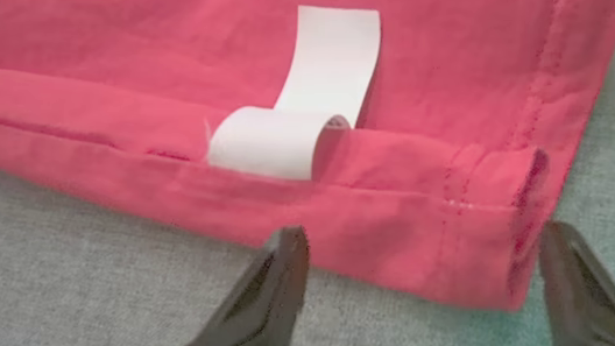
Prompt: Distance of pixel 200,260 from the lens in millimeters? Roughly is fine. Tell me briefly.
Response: Looking through the camera, pixel 200,260 is about 152 mm away.

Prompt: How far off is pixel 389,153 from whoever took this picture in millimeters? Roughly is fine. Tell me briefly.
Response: Pixel 389,153 lies at roughly 128 mm from the camera.

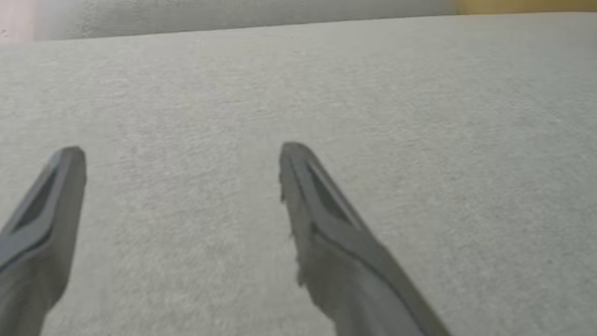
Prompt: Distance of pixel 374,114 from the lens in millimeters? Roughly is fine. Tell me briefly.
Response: Looking through the camera, pixel 374,114 is about 303 mm away.

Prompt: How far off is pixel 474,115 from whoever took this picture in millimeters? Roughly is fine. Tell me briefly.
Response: Pixel 474,115 lies at roughly 321 mm from the camera.

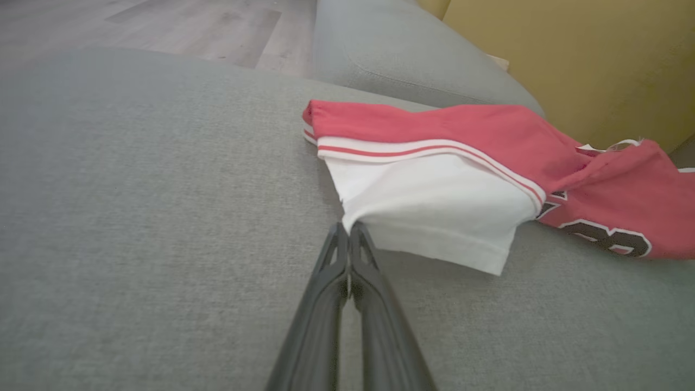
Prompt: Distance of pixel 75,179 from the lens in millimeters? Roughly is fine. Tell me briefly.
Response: Looking through the camera, pixel 75,179 is about 148 mm away.

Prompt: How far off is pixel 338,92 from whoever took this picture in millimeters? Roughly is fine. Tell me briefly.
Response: Pixel 338,92 lies at roughly 313 mm from the camera.

